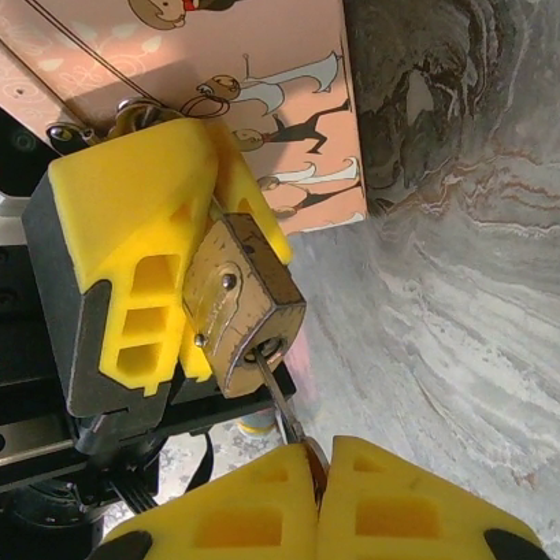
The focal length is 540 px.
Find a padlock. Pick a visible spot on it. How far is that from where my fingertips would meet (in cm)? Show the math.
Where the fingertips would meet: pixel (317, 471), depth ≈ 9.3 cm
Padlock: pixel (244, 303), depth ≈ 10.9 cm
Forward = object depth − fingertip depth = 10.9 − 9.3 = 1.6 cm
Right of the fingertips ≈ -1.5 cm
Down from the fingertips ≈ -2.8 cm
Distance = √(forward² + right² + down²) = √(1.6² + (-1.5)² + (-2.8)²) = 3.6 cm
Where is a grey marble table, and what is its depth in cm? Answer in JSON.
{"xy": [556, 282], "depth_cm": 12.6}
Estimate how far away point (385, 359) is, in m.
0.252
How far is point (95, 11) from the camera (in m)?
0.110
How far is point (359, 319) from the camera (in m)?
0.284
